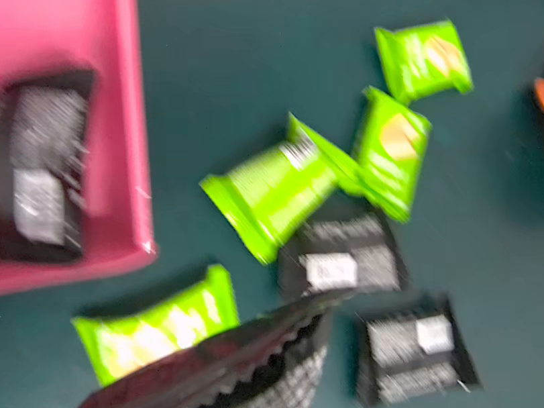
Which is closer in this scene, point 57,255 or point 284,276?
point 57,255

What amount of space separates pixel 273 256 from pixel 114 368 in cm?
10.9

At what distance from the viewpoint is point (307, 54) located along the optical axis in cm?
31.5

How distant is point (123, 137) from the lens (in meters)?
0.192

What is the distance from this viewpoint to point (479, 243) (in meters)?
0.353

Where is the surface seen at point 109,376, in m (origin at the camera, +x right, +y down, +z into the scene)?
(-0.083, 0.081, 0.229)

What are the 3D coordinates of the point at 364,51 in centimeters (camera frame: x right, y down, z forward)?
(6.7, -10.7, 33.5)

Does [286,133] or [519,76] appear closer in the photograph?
[286,133]

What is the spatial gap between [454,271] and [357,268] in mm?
97

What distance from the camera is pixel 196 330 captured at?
245 millimetres

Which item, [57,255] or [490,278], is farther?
[490,278]

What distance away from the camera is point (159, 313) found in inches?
9.38

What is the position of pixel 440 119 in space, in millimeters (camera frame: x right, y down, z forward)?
(126, -61, 354)

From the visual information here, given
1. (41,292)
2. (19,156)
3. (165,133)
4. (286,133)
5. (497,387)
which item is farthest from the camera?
(497,387)

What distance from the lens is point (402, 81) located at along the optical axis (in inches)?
12.85

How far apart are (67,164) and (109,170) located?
0.023m

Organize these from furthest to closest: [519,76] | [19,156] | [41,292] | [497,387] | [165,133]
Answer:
[519,76] → [497,387] → [165,133] → [41,292] → [19,156]

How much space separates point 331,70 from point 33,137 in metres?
0.213

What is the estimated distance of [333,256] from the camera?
27.8 centimetres

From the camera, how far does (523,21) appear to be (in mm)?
406

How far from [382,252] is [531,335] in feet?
0.492

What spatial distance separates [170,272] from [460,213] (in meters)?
0.218

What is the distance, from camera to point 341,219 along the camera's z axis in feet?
0.981
